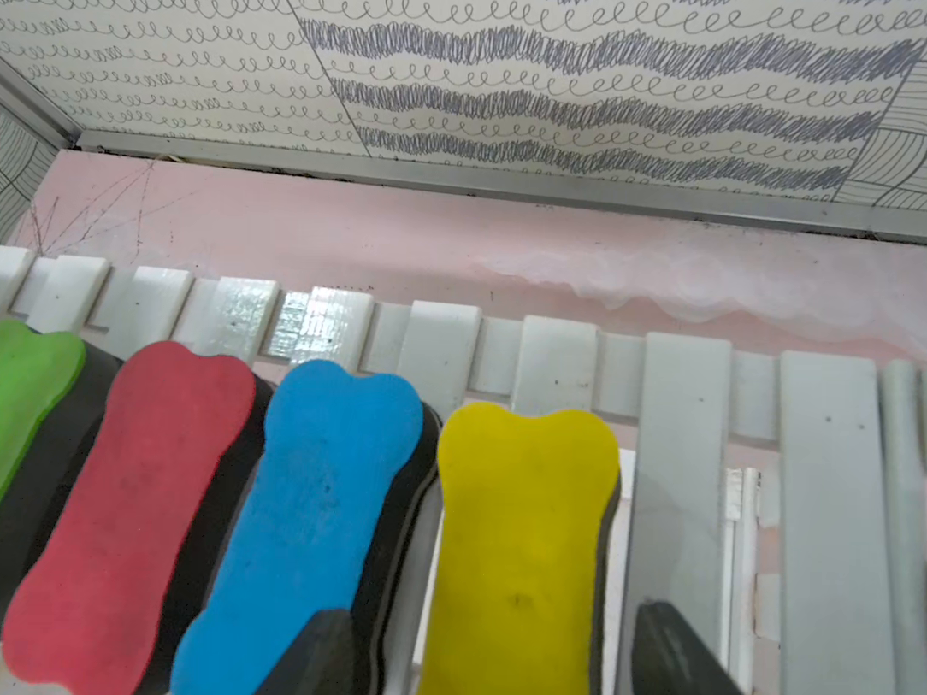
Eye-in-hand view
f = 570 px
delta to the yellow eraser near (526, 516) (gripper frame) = Right: 0.7 cm, up: 0.5 cm and forward: 1.9 cm
